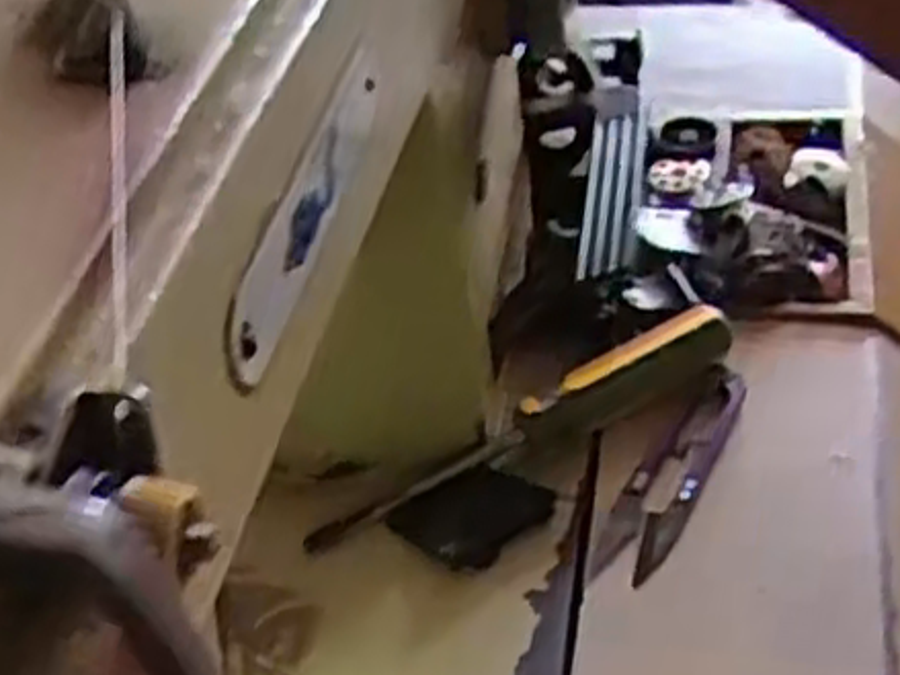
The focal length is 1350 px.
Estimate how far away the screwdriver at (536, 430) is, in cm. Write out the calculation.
Opposite edges: (306, 548), (730, 324)
Physical size across the line of sight ≈ 16.4 cm
Size in pixels = √((730 - 306)² + (548 - 324)²) = 480 px
Depth = focal length × physical size / size in pixels = 1350 × 16.4 / 480 = 46.1 cm
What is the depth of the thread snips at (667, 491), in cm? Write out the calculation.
Opposite edges: (721, 368), (594, 581)
Physical size across the line of sight ≈ 8.3 cm
Size in pixels = √((721 - 594)² + (581 - 368)²) = 248 px
Depth = focal length × physical size / size in pixels = 1350 × 8.3 / 248 = 45.2 cm
